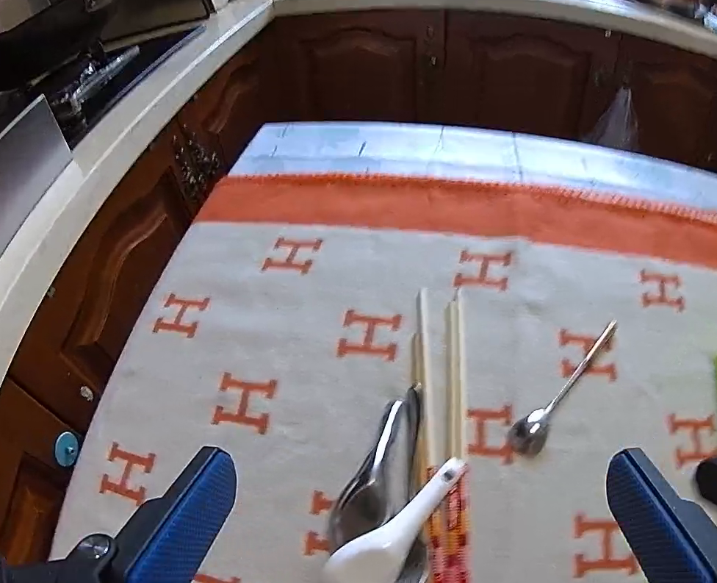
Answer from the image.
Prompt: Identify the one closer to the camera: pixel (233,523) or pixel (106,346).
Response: Going with pixel (233,523).

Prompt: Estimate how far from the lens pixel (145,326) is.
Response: About 38.4 centimeters from the camera.

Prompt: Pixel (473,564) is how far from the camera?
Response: Estimated at 23.5 centimeters.

